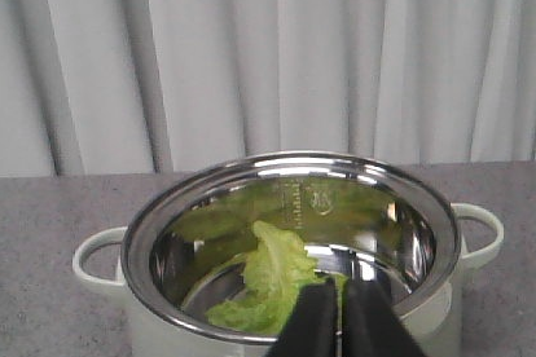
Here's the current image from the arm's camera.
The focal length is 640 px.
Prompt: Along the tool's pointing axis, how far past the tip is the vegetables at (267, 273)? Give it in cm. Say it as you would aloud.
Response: Thirty-four centimetres.

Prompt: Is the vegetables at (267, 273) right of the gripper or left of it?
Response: Left.

